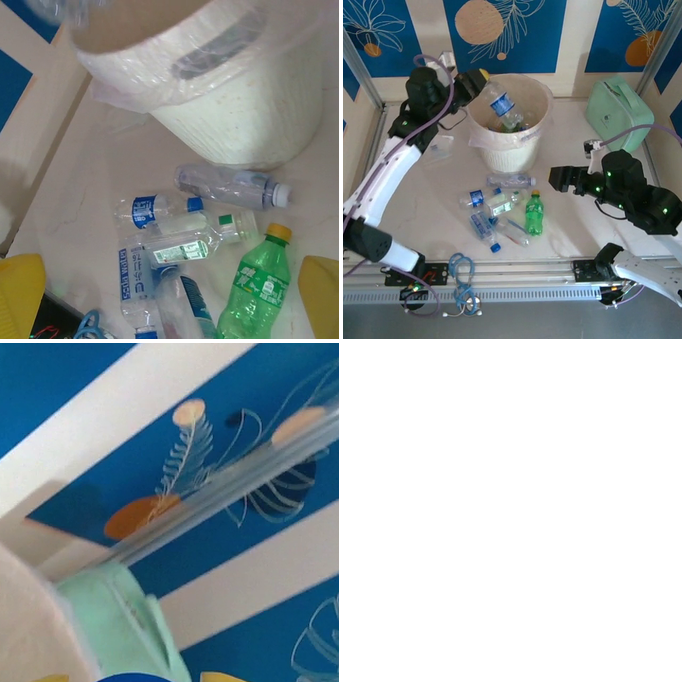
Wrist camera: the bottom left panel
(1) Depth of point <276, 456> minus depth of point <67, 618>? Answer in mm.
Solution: 465
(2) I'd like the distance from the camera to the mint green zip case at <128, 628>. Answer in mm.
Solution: 571
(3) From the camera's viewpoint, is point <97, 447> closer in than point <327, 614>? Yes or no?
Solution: yes
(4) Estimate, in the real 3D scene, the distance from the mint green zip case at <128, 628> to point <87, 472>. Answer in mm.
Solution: 243
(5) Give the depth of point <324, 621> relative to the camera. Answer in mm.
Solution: 703
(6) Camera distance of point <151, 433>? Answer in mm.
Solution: 621
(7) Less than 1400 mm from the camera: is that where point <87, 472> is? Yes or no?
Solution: yes
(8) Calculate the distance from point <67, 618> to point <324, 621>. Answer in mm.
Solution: 520
